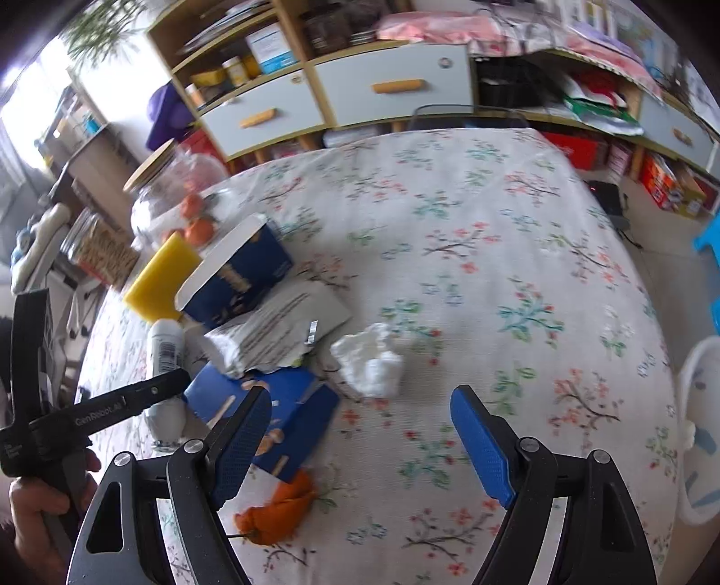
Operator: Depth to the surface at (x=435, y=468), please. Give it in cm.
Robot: 13
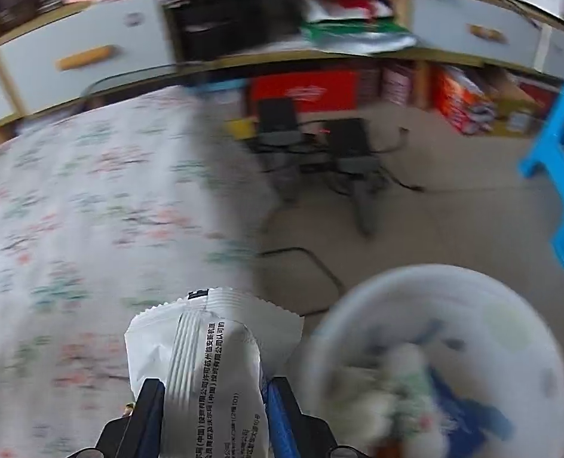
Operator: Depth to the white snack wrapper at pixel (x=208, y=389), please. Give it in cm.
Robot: 10
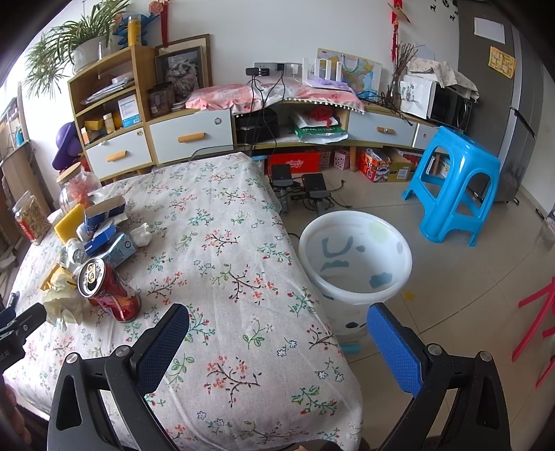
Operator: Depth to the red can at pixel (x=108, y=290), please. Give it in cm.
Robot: 17
